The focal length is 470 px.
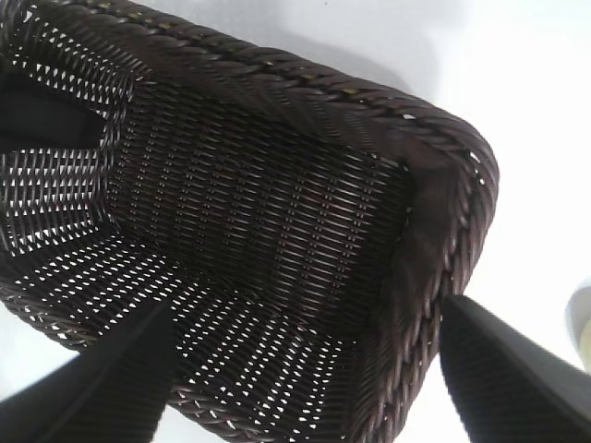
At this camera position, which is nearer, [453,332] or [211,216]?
[453,332]

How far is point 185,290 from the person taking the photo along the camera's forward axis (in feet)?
1.092

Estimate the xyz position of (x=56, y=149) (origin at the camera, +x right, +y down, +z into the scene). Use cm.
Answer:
(-16.9, -4.3, 33.3)

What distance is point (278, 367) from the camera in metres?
0.288

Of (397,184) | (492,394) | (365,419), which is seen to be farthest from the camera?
(397,184)

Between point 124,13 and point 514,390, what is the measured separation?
0.819 feet

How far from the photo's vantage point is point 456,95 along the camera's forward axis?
30.5cm

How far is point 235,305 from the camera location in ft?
1.088

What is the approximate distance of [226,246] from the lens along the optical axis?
343 millimetres

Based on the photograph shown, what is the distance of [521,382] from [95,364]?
76mm

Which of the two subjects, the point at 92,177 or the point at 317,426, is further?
the point at 92,177

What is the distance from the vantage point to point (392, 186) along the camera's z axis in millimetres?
311

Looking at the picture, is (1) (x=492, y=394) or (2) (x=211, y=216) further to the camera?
(2) (x=211, y=216)

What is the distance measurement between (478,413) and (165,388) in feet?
0.233

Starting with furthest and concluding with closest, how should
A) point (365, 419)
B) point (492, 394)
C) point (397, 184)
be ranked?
point (397, 184) → point (365, 419) → point (492, 394)

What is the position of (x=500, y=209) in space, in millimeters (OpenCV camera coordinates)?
(127, -1, 301)

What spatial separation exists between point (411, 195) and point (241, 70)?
139 millimetres

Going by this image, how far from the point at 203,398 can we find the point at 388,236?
0.492ft

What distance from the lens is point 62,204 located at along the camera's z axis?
1.139 ft

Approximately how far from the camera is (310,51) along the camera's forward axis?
327 mm

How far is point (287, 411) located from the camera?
259 mm

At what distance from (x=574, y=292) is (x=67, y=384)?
0.297 metres

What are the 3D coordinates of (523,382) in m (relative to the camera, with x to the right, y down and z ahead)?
(0.039, 0.029, 0.082)
